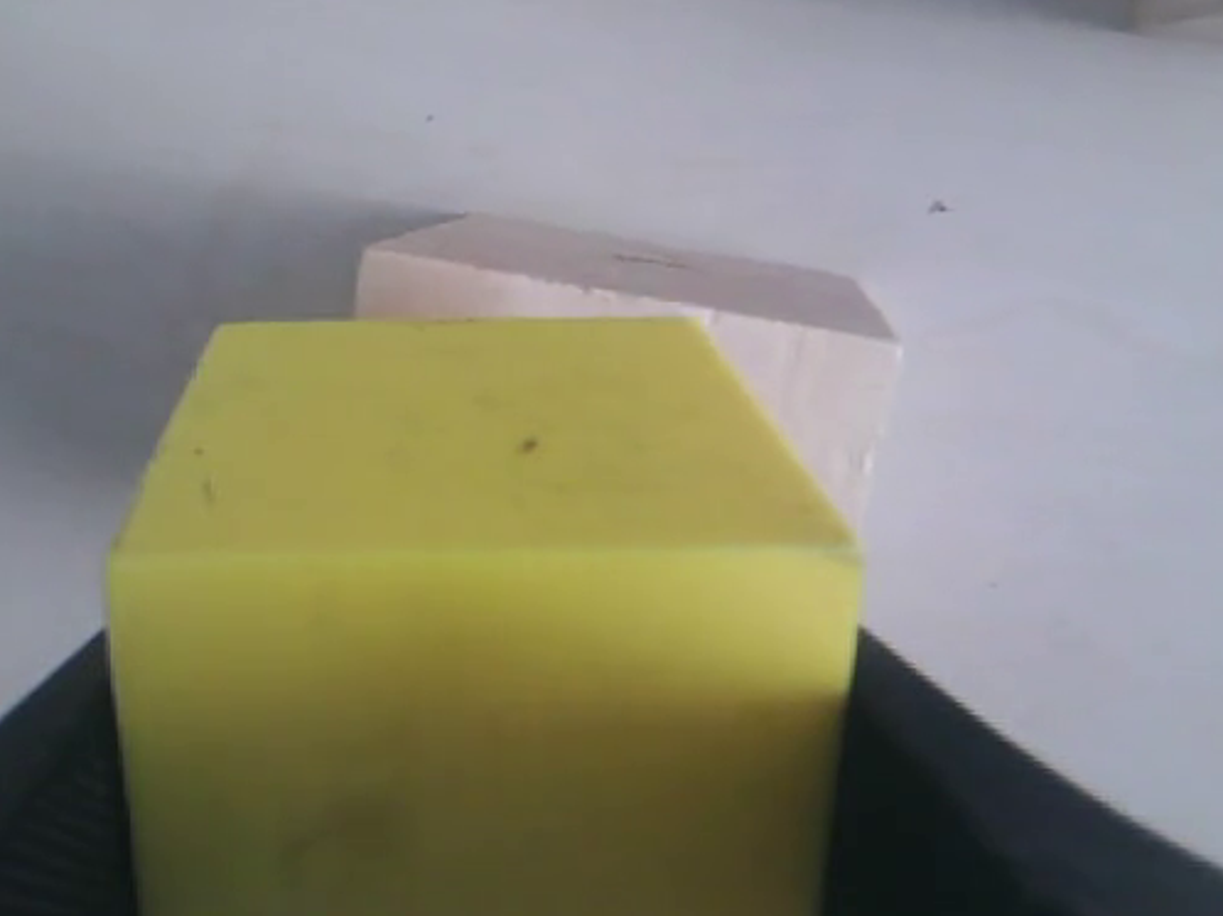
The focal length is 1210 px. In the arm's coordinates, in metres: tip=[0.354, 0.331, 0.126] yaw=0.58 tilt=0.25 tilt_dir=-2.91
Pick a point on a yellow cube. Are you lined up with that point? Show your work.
Yellow cube: at (482, 602)
Where the gripper would land: (475, 711)
Offset right in the image ~ 0.005 m
Offset up in the image ~ 0.024 m
Image right, in the arm's axes = (cos(yaw), sin(yaw)) = (cos(0.58), sin(0.58)) = (0.836, 0.548)
Image up, in the arm's axes = (-sin(yaw), cos(yaw)) = (-0.548, 0.836)
Move = offset right * image right + offset up * image up = 0.005 * (0.836, 0.548) + 0.024 * (-0.548, 0.836) = (-0.009, 0.023) m
New position = tip + move = (0.354, 0.331) + (-0.009, 0.023) = (0.345, 0.354) m
Length of the move = sqrt((-0.009)**2 + 0.023**2) = 0.025 m
Lined up (within 0.02 m)? 0.025 >= 0.02, so no
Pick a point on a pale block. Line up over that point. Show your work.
Pale block: at (799, 332)
Where the gripper would land: (475, 711)
Offset right in the image ~ 0.032 m
Offset up in the image ~ 0.025 m
Image right, in the arm's axes = (cos(yaw), sin(yaw)) = (cos(0.58), sin(0.58)) = (0.836, 0.548)
Image up, in the arm's axes = (-sin(yaw), cos(yaw)) = (-0.548, 0.836)
Move = offset right * image right + offset up * image up = 0.032 * (0.836, 0.548) + 0.025 * (-0.548, 0.836) = (0.013, 0.038) m
New position = tip + move = (0.354, 0.331) + (0.013, 0.038) = (0.367, 0.369) m
Length of the move = sqrt(0.013**2 + 0.038**2) = 0.040 m
Already lined up (within 0.02 m)? 0.040 >= 0.02, so no
